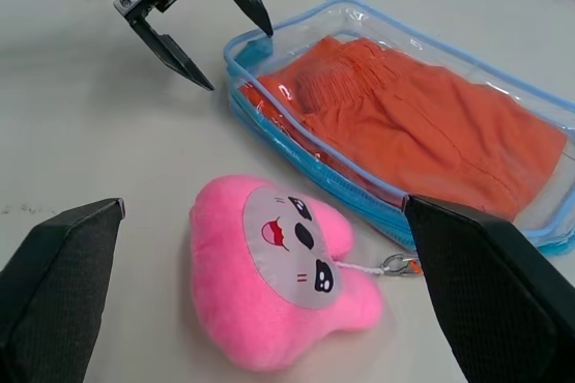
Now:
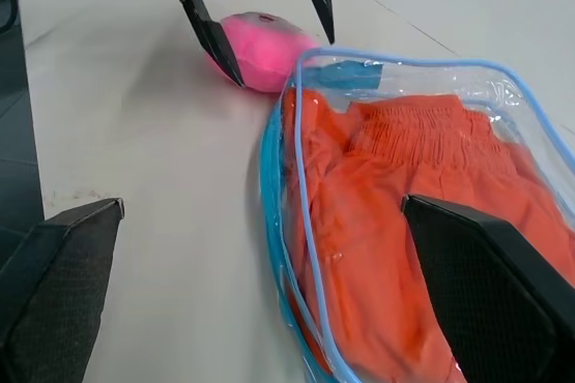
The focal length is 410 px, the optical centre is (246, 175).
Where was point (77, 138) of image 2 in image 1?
[19, 150]
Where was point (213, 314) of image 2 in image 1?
[149, 321]
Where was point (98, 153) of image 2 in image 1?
[41, 165]
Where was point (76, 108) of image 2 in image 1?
[20, 120]
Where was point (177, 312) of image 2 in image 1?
[112, 321]
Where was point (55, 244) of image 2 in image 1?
on the gripper
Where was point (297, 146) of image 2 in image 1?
moved
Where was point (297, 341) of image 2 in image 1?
hidden
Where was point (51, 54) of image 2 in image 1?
out of view
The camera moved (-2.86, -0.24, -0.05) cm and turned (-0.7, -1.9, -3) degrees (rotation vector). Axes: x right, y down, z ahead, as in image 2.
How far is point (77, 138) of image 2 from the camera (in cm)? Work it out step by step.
Same point in image 1: (19, 150)
Lens distortion: small
With the camera's turn undone = (19, 150) rotated by (0.7, 1.9, 3) degrees = (38, 134)
Disparity in x = 38 - 77 = -39 px
Pixels from centre = 38 - 246 = -208 px
Depth = (focal length * move right - pixels from centre * move ahead) / disparity = (410 * (-2.86) - (-208) * (-0.05)) / (-39) = (-1172.6 - 10.4) / (-39) = -1183 / (-39) = 30.3 cm
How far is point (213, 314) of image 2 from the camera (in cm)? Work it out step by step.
Same point in image 1: (149, 321)
Lens distortion: small
With the camera's turn undone = (149, 321) rotated by (0.7, 1.9, 3) degrees = (156, 309)
Disparity in x = 156 - 213 = -57 px
Pixels from centre = 156 - 246 = -90 px
Depth = (focal length * move right - pixels from centre * move ahead) / disparity = (410 * (-2.86) - (-90) * (-0.05)) / (-57) = (-1172.6 - 4.5) / (-57) = -1177.1 / (-57) = 20.7 cm
